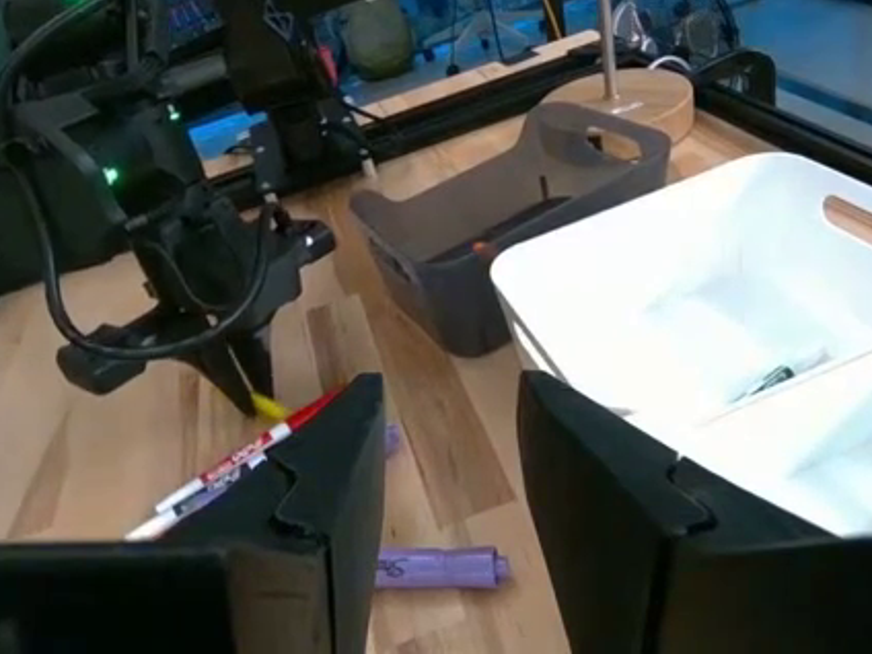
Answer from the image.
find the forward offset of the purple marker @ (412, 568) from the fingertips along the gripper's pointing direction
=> 151 mm
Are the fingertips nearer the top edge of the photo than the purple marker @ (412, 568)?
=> yes
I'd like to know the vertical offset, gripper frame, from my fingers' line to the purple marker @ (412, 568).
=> down by 179 mm
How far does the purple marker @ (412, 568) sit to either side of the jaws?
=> left by 3 mm
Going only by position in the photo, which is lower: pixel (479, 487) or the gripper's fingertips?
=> pixel (479, 487)
